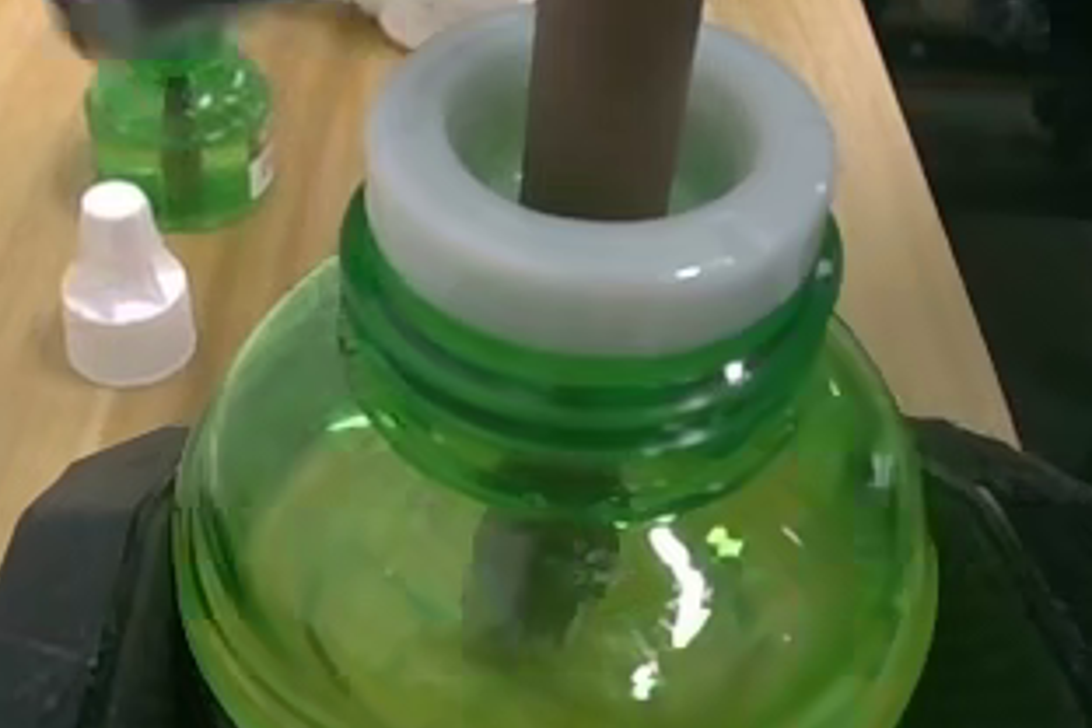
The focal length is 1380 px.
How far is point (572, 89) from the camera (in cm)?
6.1
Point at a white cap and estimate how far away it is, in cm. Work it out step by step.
Position in the image: (127, 281)
Edge pixels: (127, 183), (127, 386)
Span in the image = 386 - 183 = 203 px
Actual span: about 4.4 cm
Distance = focal length * actual span / span in the image = 1380 * 4.4 / 203 = 29.9 cm
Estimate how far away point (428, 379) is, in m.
0.064
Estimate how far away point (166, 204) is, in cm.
33.0
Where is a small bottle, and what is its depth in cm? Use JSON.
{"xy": [547, 652], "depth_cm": 6.6}
